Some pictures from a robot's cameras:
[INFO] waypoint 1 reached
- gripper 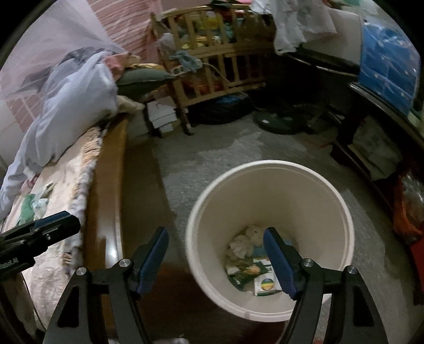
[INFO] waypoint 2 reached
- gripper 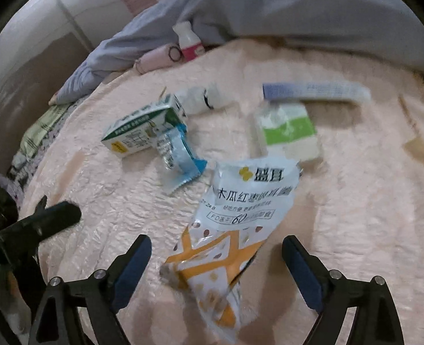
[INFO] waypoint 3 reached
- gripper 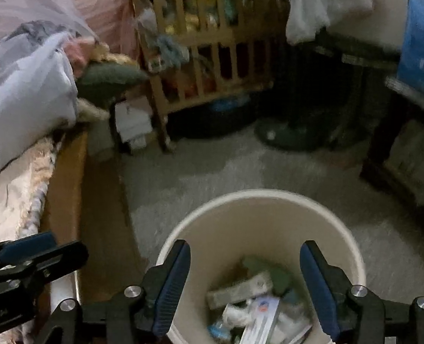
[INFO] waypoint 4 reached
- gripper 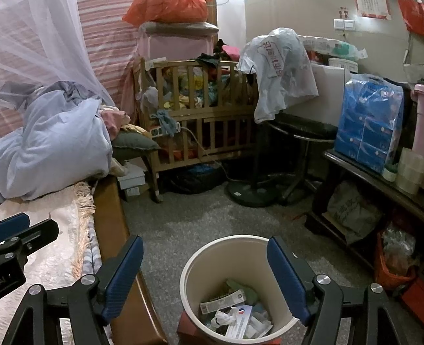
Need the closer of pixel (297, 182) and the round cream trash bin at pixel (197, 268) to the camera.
The round cream trash bin at pixel (197, 268).
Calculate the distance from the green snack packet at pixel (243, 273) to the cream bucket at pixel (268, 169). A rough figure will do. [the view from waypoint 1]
25 centimetres.
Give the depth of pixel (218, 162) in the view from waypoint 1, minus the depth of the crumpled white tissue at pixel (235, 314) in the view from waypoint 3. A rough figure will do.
46 centimetres.
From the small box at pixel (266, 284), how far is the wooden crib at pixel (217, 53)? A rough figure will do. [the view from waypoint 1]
105 centimetres.
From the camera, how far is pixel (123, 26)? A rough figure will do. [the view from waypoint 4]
132 centimetres.
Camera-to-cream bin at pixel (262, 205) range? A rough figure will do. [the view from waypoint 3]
35 centimetres.
